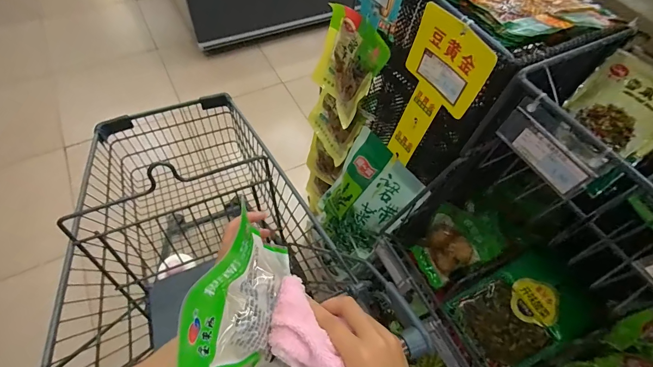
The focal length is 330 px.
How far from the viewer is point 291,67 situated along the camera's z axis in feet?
6.813

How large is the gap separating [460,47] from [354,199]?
34.5 centimetres

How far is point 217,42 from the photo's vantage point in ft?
6.633

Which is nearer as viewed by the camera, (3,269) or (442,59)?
(442,59)

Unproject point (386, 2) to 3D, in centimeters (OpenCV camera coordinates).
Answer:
(8.9, -27.0, 49.4)

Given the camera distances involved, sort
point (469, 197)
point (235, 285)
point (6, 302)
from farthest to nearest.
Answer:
point (6, 302) → point (469, 197) → point (235, 285)

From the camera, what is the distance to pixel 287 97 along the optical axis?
7.041 ft

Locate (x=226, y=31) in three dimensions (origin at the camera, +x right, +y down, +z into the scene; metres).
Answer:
(-0.628, -0.944, 2.024)

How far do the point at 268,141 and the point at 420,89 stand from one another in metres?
1.867

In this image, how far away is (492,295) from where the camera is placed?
61.5 cm

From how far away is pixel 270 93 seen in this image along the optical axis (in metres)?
2.098

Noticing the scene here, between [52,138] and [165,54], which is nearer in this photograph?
[52,138]

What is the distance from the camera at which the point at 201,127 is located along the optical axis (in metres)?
1.012

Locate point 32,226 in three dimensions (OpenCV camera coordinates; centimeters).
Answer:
(-137.6, 20.2, 148.9)

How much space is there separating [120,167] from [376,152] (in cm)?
76.1

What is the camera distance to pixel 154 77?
192.1 cm

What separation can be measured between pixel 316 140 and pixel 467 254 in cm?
42.9

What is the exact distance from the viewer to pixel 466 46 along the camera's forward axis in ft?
1.295

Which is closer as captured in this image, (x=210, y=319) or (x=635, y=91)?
(x=210, y=319)

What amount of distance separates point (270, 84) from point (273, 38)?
309mm

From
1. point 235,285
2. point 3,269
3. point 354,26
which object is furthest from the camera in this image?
point 3,269

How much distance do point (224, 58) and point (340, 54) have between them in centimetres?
167.7

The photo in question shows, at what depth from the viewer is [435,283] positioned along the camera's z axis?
2.209ft
